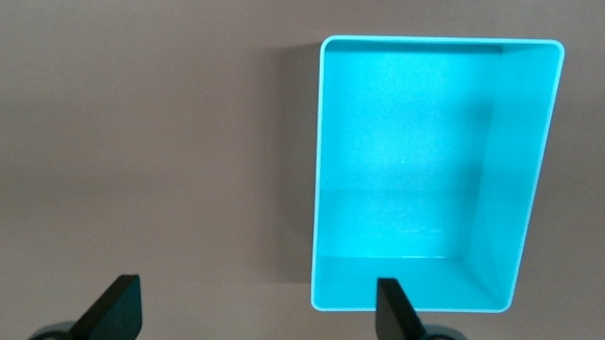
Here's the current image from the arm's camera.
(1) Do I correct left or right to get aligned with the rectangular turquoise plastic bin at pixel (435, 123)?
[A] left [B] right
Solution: [B] right
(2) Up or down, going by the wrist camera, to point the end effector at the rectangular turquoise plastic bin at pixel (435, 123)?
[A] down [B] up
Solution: [B] up
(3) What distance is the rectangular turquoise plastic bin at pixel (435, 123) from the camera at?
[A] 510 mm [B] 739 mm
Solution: [A] 510 mm
